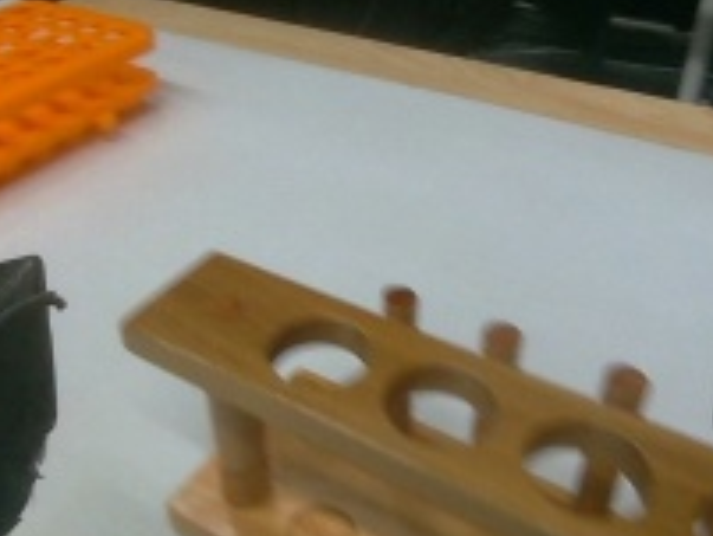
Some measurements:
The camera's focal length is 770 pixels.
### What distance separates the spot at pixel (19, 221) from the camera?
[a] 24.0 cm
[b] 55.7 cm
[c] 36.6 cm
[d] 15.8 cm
[c]

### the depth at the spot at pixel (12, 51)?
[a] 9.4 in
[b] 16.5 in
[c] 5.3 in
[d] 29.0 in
[b]

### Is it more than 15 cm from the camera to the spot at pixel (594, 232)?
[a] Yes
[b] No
[a]

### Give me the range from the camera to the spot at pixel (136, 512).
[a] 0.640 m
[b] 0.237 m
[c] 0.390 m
[b]

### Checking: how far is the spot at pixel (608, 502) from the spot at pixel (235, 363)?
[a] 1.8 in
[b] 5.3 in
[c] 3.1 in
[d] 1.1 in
[c]

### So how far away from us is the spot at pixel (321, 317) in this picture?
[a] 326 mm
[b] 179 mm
[b]

